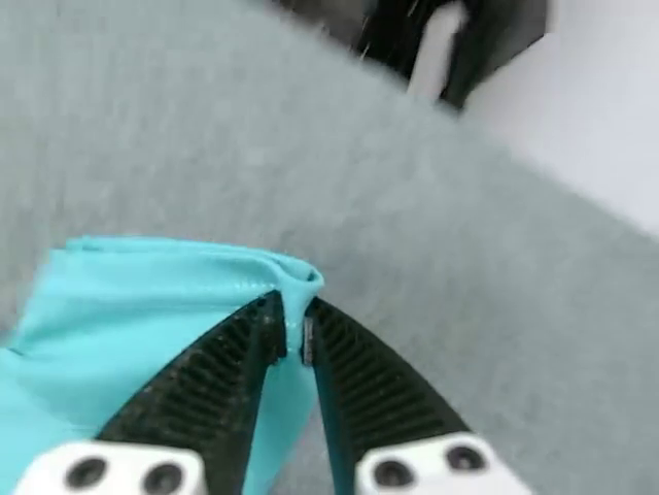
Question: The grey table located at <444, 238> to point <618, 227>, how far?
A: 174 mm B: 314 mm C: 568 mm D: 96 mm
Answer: A: 174 mm

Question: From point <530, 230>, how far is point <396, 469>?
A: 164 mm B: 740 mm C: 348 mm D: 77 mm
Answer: C: 348 mm

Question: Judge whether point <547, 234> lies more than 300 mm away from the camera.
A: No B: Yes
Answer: B: Yes

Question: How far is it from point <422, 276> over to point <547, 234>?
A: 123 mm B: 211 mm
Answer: A: 123 mm

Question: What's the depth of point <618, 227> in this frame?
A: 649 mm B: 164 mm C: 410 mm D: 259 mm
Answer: C: 410 mm

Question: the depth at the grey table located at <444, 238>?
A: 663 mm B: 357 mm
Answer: B: 357 mm

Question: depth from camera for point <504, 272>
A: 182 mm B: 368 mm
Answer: B: 368 mm

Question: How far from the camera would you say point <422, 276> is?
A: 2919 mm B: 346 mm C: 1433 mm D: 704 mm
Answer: B: 346 mm

